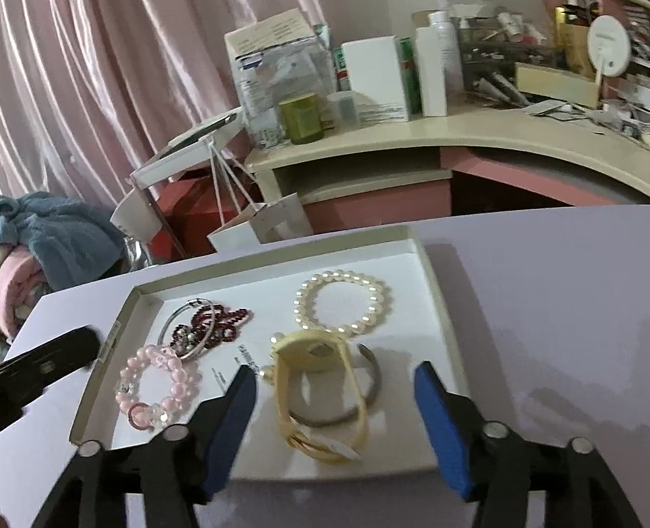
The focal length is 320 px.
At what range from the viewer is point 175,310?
0.977ft

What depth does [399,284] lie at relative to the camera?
0.244 m

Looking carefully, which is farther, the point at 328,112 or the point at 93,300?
the point at 328,112

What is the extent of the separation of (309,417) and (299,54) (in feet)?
2.122

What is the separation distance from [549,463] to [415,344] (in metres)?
0.145

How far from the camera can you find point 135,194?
1.870 feet

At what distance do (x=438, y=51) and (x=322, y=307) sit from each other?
0.570 metres

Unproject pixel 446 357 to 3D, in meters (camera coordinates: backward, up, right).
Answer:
(-0.184, -0.059, 0.077)

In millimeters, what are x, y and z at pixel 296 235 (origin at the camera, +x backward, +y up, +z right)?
(-653, 60, -59)

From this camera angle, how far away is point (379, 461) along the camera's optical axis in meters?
0.147

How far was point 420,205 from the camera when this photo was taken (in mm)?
649

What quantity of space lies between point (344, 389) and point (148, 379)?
7.03 inches

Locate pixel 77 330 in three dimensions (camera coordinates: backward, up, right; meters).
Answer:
(-0.126, -0.031, -0.131)

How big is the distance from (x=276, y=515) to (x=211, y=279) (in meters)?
0.224

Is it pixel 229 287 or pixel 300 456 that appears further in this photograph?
pixel 229 287

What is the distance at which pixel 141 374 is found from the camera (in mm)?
244

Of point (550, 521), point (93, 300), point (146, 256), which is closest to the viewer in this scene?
point (550, 521)

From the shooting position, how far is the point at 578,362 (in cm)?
15.0

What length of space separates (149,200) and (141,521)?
0.623 meters

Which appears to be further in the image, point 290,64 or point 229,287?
point 290,64

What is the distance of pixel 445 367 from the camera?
18.0cm

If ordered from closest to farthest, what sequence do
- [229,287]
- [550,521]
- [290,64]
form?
[550,521] → [229,287] → [290,64]

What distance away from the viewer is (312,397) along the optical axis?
19.0 cm
